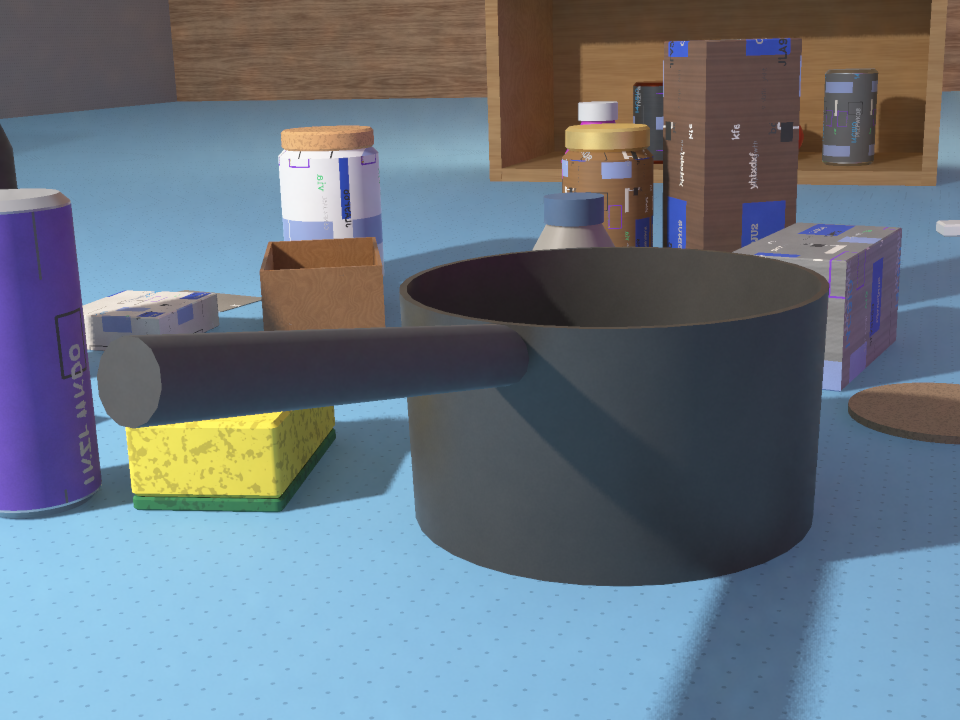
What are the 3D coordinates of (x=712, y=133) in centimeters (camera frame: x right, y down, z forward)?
(14.6, -14.2, 78.1)

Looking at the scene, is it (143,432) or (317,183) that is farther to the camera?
(317,183)

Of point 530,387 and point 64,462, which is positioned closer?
point 530,387

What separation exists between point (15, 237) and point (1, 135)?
234mm

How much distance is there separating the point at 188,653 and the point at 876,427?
0.36 metres

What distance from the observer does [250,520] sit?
0.52 m

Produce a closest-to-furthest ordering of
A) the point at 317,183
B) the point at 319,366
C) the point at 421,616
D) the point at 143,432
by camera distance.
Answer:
the point at 319,366 < the point at 421,616 < the point at 143,432 < the point at 317,183

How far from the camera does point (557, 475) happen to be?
0.44 m

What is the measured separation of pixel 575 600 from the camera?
17.13 inches

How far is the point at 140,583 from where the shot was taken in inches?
18.09

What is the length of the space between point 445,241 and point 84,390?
715mm

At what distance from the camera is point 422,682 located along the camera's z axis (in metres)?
0.38

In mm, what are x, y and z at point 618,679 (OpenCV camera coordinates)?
(42, 98, 381)

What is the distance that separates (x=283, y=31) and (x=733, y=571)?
13.954 ft

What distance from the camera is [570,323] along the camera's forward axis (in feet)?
1.93

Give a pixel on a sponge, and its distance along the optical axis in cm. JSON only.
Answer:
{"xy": [228, 461], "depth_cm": 52.1}

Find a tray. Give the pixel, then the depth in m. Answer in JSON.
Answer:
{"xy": [322, 287], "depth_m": 0.836}

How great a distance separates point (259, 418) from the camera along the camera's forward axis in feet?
1.71

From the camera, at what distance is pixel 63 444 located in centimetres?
52.4
